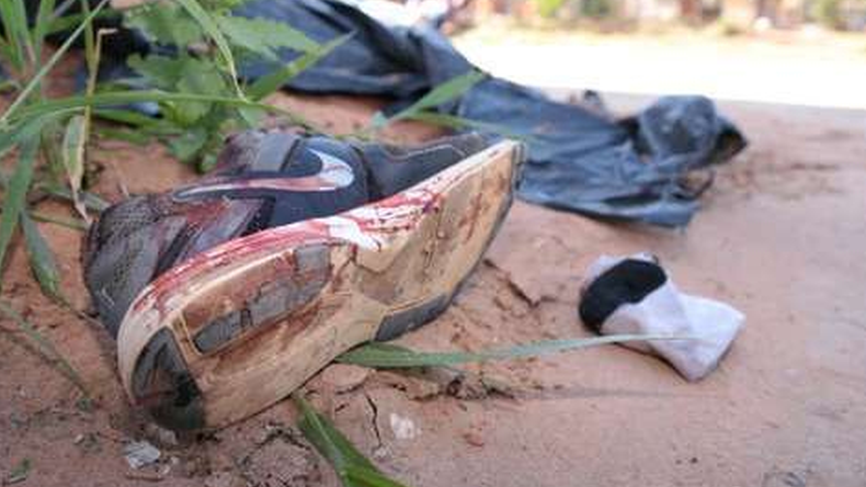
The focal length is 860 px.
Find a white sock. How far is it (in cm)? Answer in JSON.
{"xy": [672, 322], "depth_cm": 66.9}
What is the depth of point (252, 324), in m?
0.44
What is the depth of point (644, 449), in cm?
54.4
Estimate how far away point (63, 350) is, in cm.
52.8
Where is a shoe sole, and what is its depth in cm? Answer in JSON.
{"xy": [309, 293], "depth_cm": 46.9}
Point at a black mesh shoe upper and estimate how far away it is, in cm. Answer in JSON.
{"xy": [249, 204], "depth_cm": 52.8}
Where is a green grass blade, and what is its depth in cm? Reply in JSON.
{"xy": [460, 357], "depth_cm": 50.3}
